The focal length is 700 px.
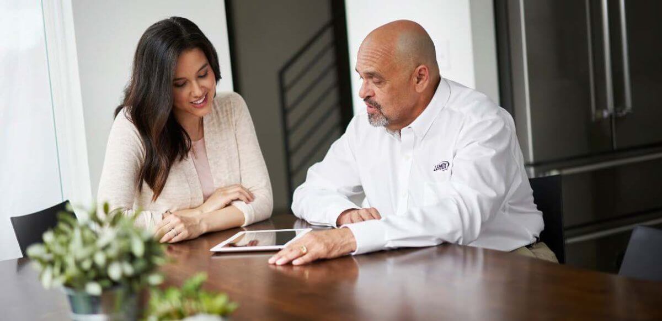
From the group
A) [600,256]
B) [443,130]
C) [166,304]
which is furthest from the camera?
[600,256]

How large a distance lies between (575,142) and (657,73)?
670 mm

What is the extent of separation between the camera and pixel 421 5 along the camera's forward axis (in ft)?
12.2

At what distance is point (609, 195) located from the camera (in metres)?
3.74

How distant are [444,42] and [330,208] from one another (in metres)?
1.90

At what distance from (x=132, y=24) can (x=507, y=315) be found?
2545 mm

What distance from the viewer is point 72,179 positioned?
124 inches

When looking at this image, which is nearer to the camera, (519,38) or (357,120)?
(357,120)

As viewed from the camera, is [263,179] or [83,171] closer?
[263,179]

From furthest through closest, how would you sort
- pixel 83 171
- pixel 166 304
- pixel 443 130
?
pixel 83 171, pixel 443 130, pixel 166 304

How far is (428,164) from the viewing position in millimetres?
2072

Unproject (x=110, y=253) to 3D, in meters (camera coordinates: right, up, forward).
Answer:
(-0.25, -0.11, 0.80)

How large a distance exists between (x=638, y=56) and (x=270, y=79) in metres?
1.98

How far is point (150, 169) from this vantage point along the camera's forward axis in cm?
221

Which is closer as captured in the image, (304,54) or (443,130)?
(443,130)

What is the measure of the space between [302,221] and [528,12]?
1.92 m

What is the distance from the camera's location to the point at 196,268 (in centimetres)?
157

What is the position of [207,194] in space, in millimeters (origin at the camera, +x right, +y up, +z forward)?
(-413, -115, 2348)

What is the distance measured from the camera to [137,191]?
222cm

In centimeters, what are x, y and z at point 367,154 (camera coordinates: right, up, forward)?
(12, 2, 226)

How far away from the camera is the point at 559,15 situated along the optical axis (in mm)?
3502

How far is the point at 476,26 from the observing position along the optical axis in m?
3.50

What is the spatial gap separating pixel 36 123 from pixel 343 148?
5.03 feet
